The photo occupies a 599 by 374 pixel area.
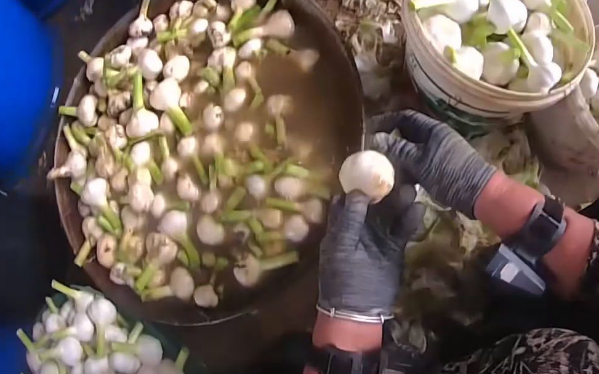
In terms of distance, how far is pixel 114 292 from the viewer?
2.115ft

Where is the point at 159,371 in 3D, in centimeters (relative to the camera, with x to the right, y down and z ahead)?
(-26.7, 32.1, 58.9)

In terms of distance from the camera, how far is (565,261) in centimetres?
26.9

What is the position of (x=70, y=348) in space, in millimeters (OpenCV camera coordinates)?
(-439, 281, 557)

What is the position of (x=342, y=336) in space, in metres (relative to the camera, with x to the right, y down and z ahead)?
(0.036, 0.138, 0.331)

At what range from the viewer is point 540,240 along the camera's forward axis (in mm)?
279

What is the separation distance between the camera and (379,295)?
34.1 cm

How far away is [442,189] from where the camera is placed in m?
0.326

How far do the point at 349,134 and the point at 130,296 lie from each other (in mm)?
497

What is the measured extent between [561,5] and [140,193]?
726mm

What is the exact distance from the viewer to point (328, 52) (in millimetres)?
590

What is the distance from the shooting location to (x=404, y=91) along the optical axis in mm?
705

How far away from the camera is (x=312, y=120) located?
24.71 inches

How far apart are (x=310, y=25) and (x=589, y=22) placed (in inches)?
17.83

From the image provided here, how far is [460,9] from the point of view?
42.5cm

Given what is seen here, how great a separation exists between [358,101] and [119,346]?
56.7 cm
